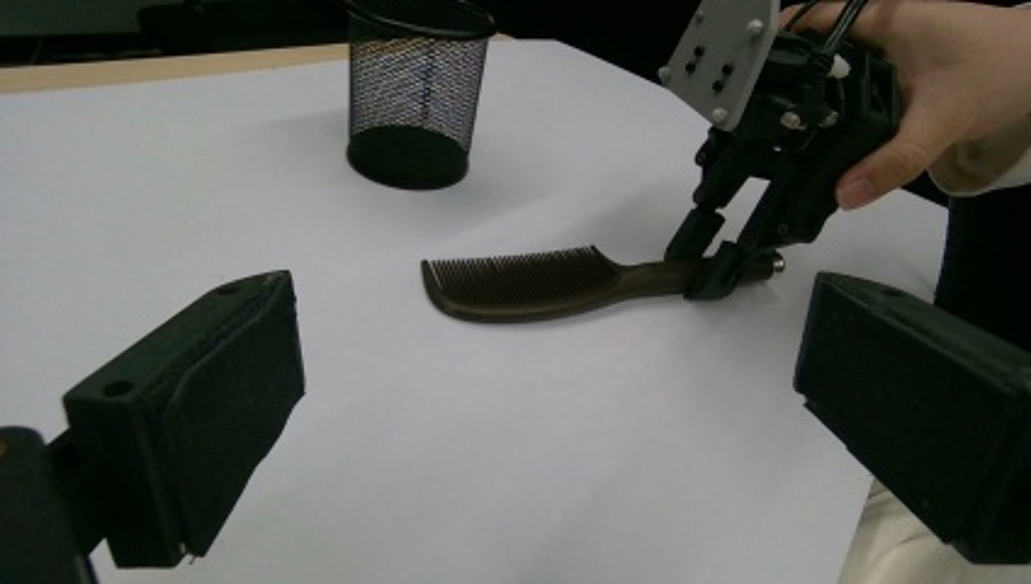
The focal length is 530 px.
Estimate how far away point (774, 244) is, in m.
0.27
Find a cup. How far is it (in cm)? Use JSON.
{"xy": [417, 40], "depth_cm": 27.9}
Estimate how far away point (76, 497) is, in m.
0.06
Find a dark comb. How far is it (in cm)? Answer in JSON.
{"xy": [548, 285], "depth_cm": 28.2}
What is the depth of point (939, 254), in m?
0.43
